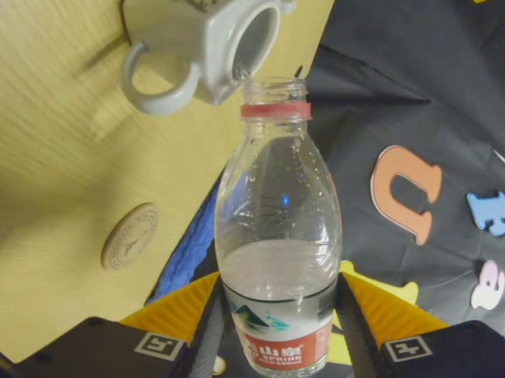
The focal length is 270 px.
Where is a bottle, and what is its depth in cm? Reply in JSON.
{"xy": [278, 207], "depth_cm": 10.4}
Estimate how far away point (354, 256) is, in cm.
66.8
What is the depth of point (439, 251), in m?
0.771
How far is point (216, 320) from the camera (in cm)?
9.9
